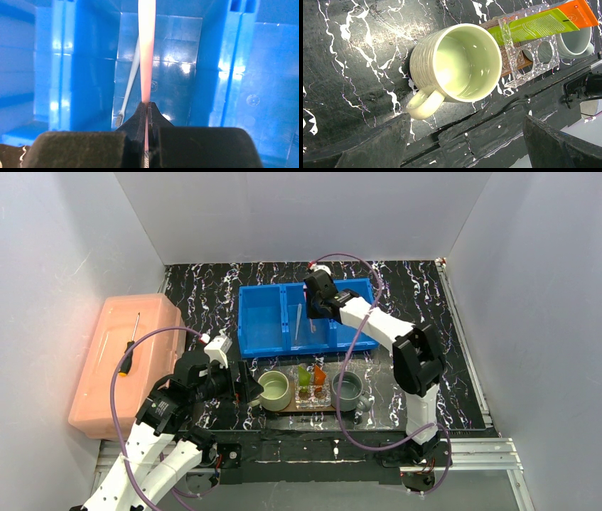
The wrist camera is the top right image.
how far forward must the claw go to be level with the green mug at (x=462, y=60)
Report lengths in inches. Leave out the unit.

5.8

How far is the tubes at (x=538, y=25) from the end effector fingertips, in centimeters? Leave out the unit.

14.7

